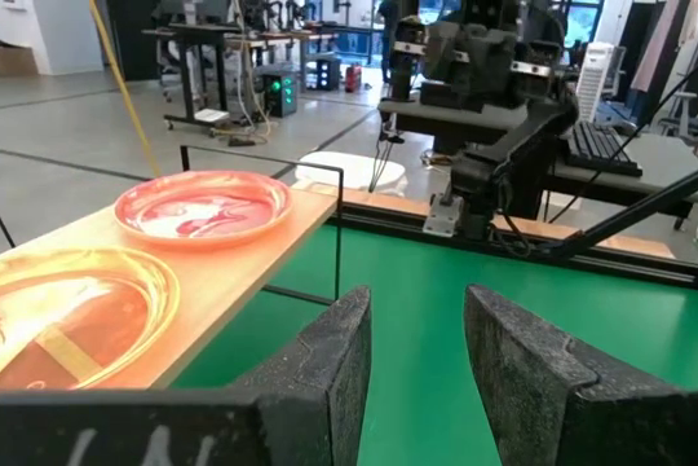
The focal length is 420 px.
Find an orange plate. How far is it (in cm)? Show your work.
Position in the image: (193, 209)
Opposite edges: (115, 209), (288, 209)
Size in the image = 288 - 115 = 173 px
Actual size ~ 15.0 cm
Depth = focal length * actual size / size in the image = 420 * 15.0 / 173 = 36.4 cm
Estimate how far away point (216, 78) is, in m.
3.75
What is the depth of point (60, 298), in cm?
27.0
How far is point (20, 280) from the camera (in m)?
0.28
